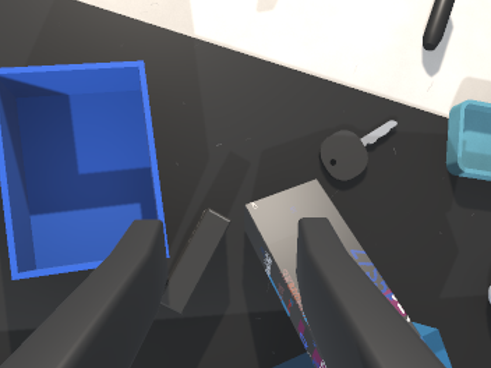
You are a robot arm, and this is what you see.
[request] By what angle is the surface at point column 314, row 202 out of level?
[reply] about 31 degrees
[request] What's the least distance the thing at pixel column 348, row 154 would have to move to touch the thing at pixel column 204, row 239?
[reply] about 6.6 cm
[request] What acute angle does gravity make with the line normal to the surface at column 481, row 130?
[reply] about 0 degrees
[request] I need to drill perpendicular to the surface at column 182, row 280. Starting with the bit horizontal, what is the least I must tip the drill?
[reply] about 90 degrees
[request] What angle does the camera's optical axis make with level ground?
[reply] about 76 degrees
